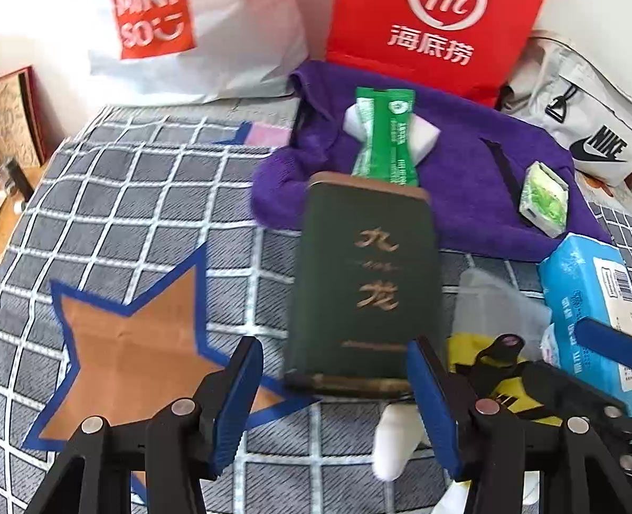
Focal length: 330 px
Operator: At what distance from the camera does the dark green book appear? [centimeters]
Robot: Estimated at 15.4 cm.
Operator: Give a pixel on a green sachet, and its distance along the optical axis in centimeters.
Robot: <388, 138>, 25.9 cm
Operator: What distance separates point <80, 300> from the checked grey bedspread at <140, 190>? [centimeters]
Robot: Best guess: 10.3 cm.
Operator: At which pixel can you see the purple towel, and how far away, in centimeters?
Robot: <472, 169>, 30.5 cm
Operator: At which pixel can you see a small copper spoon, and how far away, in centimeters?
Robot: This image doesn't seem to have a small copper spoon in it.
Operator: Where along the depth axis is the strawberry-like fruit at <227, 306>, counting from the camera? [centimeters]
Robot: No strawberry-like fruit in view, so I can't say.
